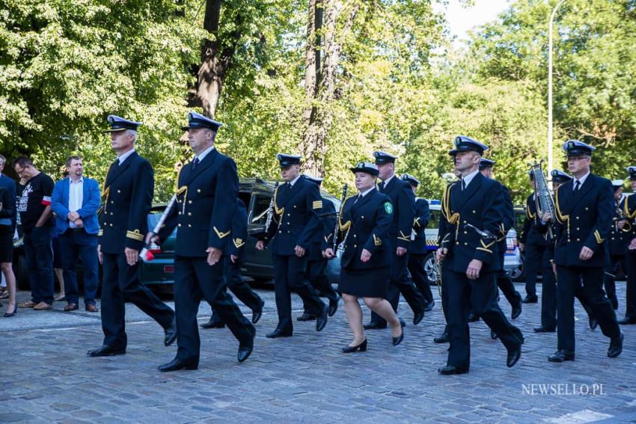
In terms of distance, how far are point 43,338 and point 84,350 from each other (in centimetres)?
101

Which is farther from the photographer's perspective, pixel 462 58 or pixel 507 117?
pixel 462 58

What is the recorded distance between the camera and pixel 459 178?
7.98 m

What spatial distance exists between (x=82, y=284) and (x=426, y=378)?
325 inches

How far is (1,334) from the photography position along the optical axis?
9.37m

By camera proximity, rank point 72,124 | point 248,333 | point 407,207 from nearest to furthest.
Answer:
1. point 248,333
2. point 407,207
3. point 72,124

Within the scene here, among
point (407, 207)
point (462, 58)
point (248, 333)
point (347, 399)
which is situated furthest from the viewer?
point (462, 58)

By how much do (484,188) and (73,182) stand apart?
602cm

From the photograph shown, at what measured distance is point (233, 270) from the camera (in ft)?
34.7

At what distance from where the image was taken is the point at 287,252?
9.62 metres

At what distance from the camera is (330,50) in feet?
68.4

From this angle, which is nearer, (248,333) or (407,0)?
(248,333)

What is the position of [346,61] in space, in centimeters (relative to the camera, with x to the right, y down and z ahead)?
(71, -381, 2248)

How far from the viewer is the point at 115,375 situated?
702cm

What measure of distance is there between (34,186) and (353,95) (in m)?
12.3

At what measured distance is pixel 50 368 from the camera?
7.32 metres

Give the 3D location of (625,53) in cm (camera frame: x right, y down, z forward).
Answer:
(1279, -659, 3684)

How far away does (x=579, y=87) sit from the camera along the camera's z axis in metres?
38.2

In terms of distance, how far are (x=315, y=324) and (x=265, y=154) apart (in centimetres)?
1536

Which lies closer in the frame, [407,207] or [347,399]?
[347,399]

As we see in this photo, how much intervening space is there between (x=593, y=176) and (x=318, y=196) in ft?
9.92

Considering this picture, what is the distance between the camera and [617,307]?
13.1 m

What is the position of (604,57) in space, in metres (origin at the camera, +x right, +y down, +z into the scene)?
(11.91, -6.44, 36.91)
